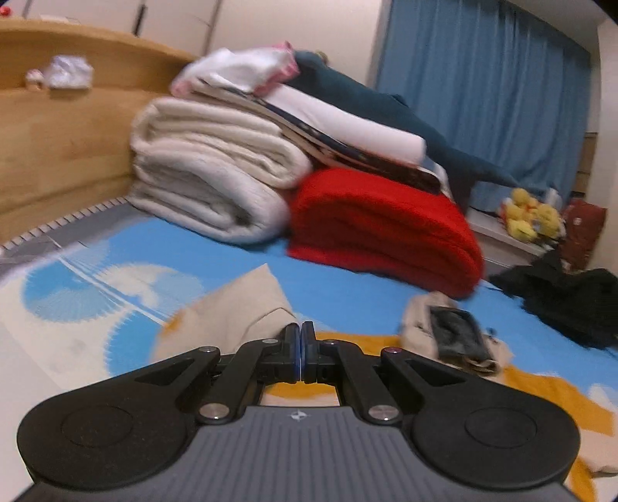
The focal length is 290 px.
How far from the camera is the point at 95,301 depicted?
1.442ft

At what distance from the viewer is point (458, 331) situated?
1.620 ft

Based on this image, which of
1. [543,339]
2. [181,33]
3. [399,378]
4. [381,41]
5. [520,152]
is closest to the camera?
[399,378]

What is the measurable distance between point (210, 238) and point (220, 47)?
3.595 ft

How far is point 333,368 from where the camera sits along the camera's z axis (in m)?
0.10

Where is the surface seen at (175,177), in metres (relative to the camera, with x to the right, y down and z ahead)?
(-0.390, -0.247, 0.797)

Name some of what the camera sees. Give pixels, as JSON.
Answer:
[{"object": "beige sleeve", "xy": [247, 305]}]

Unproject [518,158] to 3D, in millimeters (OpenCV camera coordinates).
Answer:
(1525, -703, 1515)

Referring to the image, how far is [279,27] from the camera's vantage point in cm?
103.8

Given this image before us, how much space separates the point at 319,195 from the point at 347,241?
148mm

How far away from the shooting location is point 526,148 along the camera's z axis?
1461mm

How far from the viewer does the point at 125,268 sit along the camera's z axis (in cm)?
56.4

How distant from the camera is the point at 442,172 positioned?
826mm

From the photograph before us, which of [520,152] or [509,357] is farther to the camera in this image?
[520,152]

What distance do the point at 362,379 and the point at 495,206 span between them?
2.05 m

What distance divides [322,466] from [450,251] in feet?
2.44

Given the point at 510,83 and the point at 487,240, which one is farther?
the point at 510,83

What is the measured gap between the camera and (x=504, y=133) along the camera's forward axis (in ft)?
4.84
